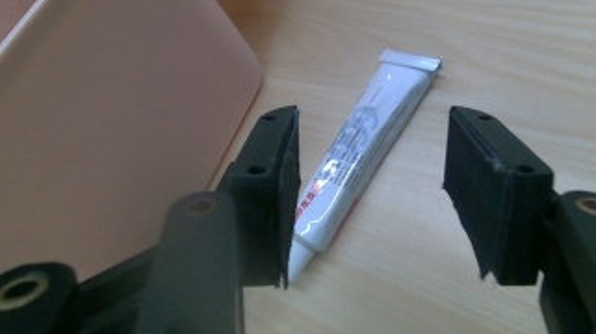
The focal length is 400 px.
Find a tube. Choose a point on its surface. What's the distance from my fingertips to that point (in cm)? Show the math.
Where the fingertips would meet: at (370, 144), depth ≈ 11.2 cm
Tube: at (362, 158), depth ≈ 18.9 cm
Ahead = object depth - fingertip depth = 18.9 - 11.2 = 7.7 cm
Right of the fingertips ≈ 0.3 cm
Down from the fingertips ≈ 1.3 cm
Straight-line distance = √(ahead² + right² + down²) = √(7.7² + 0.3² + 1.3²) = 7.8 cm
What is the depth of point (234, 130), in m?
0.230
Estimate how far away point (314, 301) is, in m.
0.183
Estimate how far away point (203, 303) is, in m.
0.051
